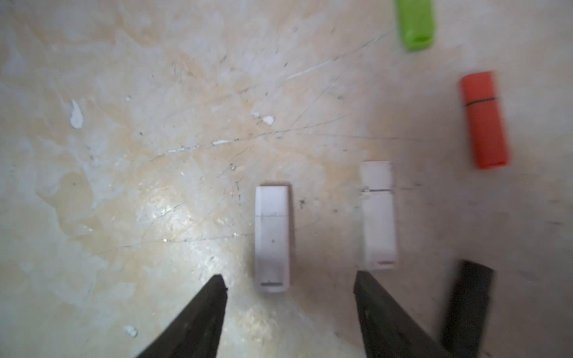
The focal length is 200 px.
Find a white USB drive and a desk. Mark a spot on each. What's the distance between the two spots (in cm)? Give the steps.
White USB drive: pixel (272, 239), depth ≈ 12.1 cm
Desk: pixel (124, 186), depth ≈ 12.3 cm
Gap in the image plane ≈ 9.7 cm
Depth gap = 12.3 − 12.1 = 0.2 cm
Total distance = √(gap in the image plane² + depth gap²) = √(9.7² + 0.2²) = 9.7 cm
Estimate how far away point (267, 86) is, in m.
0.13
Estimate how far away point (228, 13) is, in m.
0.13
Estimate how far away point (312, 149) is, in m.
0.13
